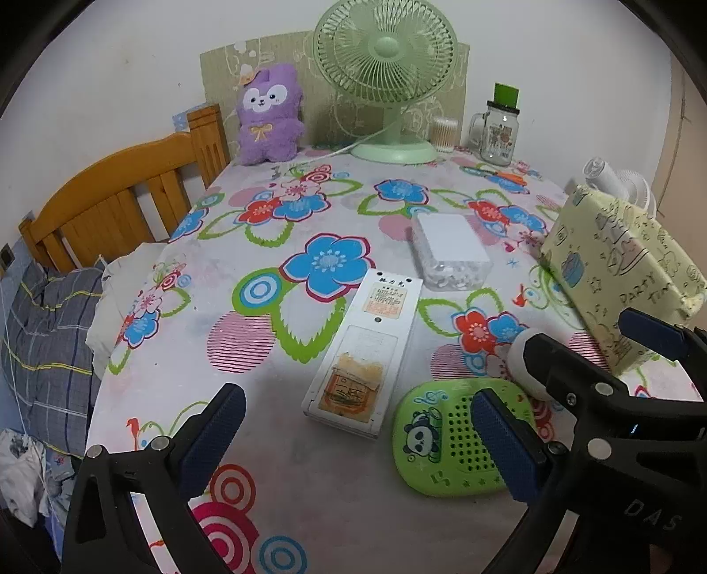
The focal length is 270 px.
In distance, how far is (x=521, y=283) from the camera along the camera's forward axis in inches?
8.83

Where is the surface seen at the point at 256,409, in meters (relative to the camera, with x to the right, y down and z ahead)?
(-0.062, 0.063, 0.154)

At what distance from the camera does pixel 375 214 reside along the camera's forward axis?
300 mm

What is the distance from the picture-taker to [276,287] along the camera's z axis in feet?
0.74

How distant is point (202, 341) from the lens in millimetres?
187

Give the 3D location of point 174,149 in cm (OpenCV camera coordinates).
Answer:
(-41.1, -35.9, 43.3)

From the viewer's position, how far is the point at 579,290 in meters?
0.19

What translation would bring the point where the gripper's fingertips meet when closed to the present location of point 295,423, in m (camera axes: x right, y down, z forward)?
(-0.036, 0.033, 0.018)

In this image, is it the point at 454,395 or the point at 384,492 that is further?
the point at 454,395

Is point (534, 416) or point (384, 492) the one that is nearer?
point (384, 492)

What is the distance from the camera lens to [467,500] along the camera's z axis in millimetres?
114

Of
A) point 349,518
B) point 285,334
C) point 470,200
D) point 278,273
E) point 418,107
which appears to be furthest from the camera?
point 418,107

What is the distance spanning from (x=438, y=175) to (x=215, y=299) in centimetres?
37.7

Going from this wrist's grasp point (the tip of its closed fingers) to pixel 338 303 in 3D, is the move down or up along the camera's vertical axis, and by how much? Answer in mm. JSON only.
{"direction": "up", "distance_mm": 39}

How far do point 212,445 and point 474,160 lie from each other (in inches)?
23.90

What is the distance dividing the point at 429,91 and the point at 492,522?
508 millimetres

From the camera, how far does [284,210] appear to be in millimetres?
314

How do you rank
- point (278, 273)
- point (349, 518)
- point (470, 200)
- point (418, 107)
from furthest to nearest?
point (418, 107)
point (470, 200)
point (278, 273)
point (349, 518)

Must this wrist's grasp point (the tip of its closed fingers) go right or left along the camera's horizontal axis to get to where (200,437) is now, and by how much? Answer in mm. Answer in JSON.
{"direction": "left", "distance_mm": 49}

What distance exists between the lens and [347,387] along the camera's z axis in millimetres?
143

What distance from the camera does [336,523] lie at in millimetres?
110

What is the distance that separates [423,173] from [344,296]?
1.000ft

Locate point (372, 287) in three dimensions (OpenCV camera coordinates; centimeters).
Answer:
(1.1, -1.5, 19.5)

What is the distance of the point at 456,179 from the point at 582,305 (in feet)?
0.95

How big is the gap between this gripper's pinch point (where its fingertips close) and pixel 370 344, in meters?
0.04

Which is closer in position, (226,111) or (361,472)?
(361,472)

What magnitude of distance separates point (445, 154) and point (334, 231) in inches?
14.79
